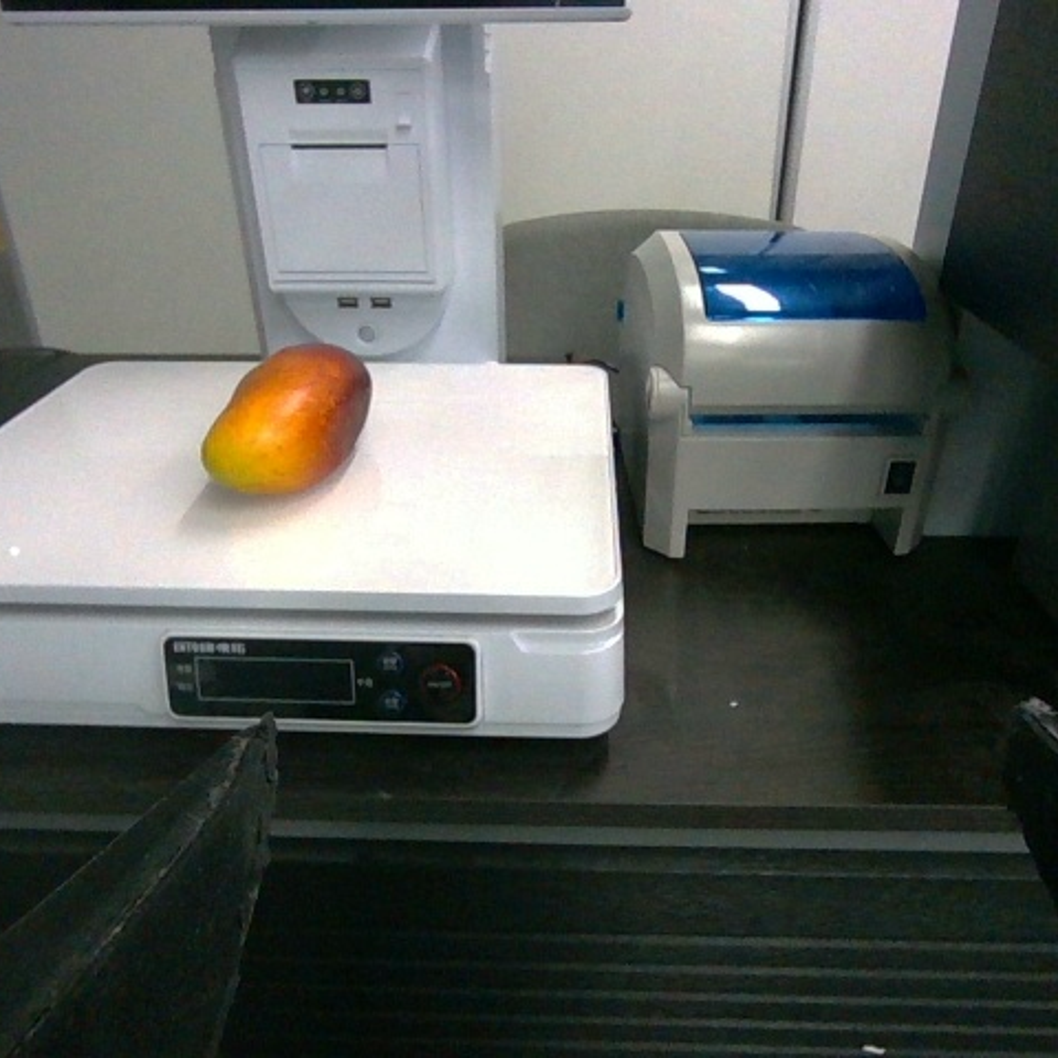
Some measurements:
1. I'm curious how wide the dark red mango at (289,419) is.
about 61 mm
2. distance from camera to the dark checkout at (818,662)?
about 466 mm
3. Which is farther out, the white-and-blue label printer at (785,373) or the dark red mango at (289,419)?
the white-and-blue label printer
